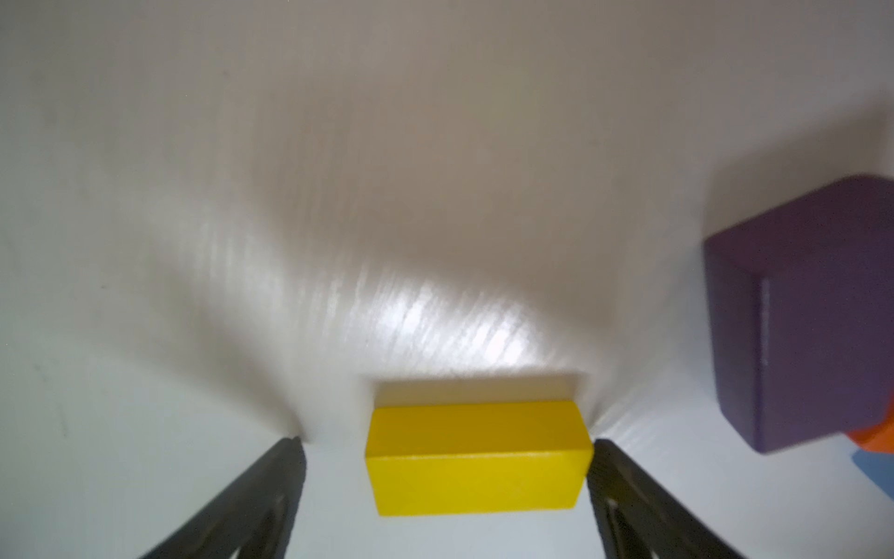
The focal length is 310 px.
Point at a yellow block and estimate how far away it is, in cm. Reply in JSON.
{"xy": [473, 457], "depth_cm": 8.0}
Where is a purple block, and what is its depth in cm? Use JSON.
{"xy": [799, 269], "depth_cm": 5.7}
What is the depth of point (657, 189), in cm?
6.1
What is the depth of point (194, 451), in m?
0.10
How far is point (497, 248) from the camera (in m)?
0.07
